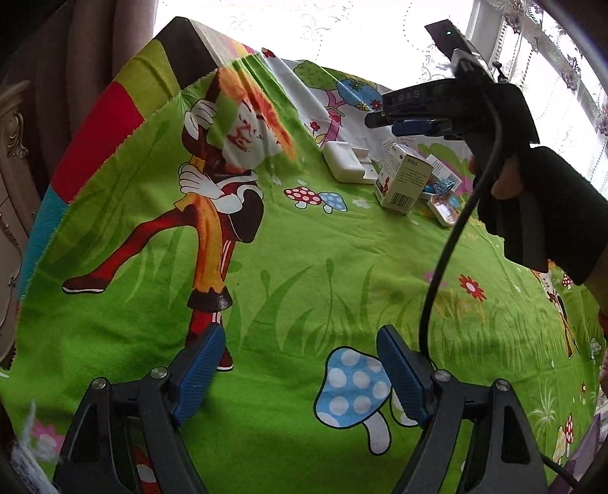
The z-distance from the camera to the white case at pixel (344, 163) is 10.1 inches.
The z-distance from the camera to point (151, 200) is 4.9 inches.
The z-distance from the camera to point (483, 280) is 8.2 inches.
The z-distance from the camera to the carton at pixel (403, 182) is 8.7 inches.
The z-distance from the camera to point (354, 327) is 5.5 inches.
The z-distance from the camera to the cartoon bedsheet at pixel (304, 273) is 6.3 inches.
